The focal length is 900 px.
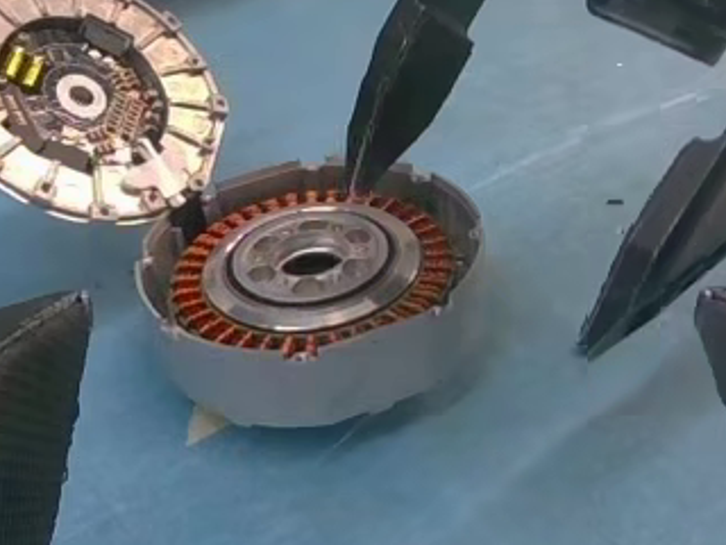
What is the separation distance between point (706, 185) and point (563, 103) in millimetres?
212

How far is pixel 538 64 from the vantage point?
431mm

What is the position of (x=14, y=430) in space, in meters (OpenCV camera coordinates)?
(-0.032, 0.014, 0.079)

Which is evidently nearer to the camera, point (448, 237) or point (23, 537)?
point (23, 537)

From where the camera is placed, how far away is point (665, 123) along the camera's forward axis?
374mm

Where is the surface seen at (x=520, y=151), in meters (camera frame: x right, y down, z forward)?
(0.062, -0.049, 0.361)

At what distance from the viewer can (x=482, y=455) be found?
0.230 m

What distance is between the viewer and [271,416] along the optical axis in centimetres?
21.7

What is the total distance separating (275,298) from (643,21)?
0.111 meters

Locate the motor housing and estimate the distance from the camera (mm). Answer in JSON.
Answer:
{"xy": [316, 287], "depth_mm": 232}

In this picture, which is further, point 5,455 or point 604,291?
point 604,291

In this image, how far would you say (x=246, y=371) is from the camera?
0.212m

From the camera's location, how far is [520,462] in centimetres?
22.7

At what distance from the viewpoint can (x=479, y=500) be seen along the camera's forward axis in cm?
21.7

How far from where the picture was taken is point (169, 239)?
25.5cm

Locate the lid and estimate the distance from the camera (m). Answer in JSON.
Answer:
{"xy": [71, 101], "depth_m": 0.262}

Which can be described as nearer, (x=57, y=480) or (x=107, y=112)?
(x=57, y=480)

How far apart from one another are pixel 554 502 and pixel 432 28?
12.0 cm

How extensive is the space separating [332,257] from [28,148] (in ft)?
0.299
